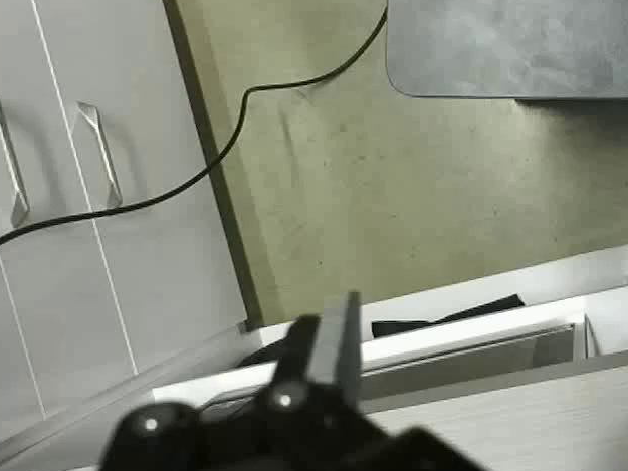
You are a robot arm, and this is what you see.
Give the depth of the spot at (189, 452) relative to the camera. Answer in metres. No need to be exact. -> Roughly 0.10 metres
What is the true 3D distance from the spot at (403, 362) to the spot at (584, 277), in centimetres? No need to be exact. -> Roughly 61 centimetres
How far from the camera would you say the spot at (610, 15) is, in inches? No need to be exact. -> Roughly 20 inches
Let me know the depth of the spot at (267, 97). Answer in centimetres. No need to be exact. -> Roughly 172 centimetres
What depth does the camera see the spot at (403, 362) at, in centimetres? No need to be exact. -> Roughly 90 centimetres
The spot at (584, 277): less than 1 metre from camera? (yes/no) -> No
